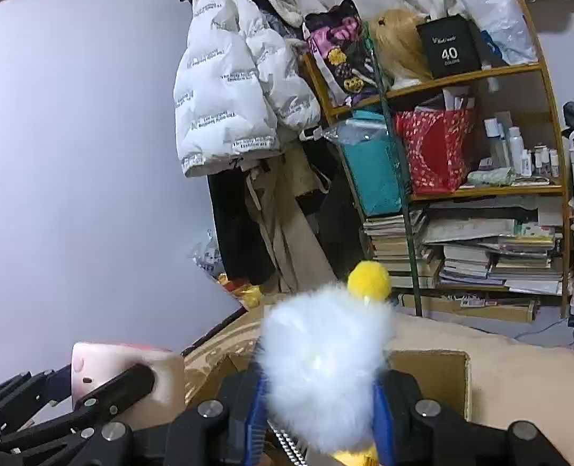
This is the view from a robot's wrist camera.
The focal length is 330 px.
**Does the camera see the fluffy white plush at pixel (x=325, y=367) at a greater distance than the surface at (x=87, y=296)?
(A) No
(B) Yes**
(A)

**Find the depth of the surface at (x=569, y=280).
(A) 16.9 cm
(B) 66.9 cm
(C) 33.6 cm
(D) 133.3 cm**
(B)

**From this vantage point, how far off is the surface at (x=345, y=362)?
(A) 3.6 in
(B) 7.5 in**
(A)

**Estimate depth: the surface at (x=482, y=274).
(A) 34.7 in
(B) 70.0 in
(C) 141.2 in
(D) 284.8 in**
(A)

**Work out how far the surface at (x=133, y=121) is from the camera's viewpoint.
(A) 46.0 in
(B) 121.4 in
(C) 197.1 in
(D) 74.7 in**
(A)

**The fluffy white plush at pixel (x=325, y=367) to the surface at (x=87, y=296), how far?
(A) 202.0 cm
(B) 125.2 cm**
(B)

